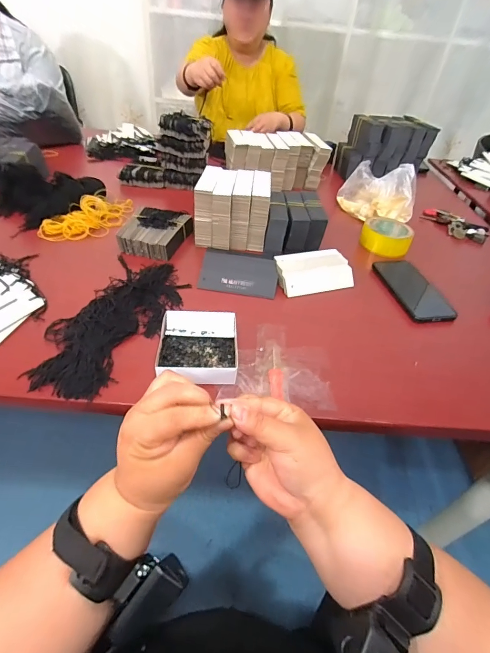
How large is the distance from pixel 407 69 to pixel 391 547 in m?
1.91

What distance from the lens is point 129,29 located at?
4.915 feet

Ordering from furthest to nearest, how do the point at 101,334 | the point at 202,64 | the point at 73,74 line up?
the point at 73,74
the point at 202,64
the point at 101,334

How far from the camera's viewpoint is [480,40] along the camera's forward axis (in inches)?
56.75

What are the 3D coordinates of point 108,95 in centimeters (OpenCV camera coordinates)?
(-63.8, -107.9, 165.2)

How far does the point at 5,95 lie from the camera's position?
36.38 inches

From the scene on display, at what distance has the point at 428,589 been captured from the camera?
0.854 ft

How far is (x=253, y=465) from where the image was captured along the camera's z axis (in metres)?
0.32

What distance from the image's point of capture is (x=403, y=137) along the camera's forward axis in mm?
900

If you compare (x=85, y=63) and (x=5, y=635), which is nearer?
(x=5, y=635)

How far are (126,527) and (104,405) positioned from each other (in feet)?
0.49

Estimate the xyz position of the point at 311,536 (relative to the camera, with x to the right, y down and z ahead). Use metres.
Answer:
(0.055, 0.176, 0.295)

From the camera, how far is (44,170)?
82.4cm

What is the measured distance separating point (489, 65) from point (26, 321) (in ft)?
6.54

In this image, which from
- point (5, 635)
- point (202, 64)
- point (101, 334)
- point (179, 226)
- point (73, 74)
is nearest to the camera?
point (5, 635)

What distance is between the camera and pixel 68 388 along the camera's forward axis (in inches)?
16.12

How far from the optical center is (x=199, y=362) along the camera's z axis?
45.5cm

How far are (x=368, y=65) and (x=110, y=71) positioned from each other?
44.90 inches

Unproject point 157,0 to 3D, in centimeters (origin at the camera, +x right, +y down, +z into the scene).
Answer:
(-36.5, -135.4, 146.7)

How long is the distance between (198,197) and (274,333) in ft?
0.95

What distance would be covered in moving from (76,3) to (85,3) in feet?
0.11

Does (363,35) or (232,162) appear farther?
(363,35)
